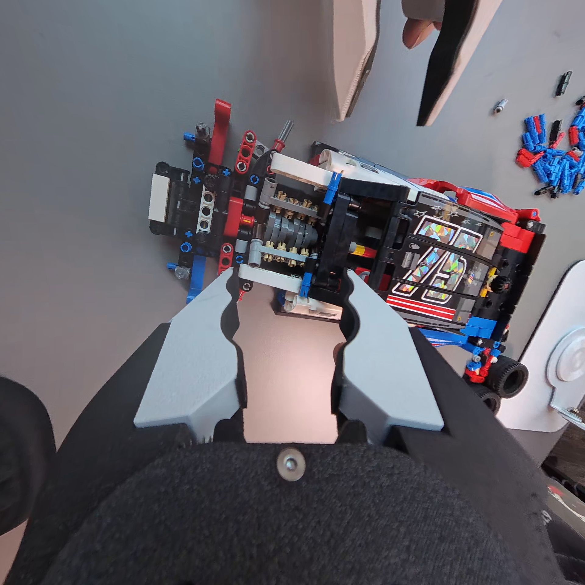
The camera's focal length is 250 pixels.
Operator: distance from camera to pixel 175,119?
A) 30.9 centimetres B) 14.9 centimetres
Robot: B
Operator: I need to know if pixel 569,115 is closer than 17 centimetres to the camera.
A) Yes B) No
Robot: B
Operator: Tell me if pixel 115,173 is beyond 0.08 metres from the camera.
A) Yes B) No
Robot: A
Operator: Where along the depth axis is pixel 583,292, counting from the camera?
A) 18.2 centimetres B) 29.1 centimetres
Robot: B
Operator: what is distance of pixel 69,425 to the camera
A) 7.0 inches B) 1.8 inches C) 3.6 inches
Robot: A
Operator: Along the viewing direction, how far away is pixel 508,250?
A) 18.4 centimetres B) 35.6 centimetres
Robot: A
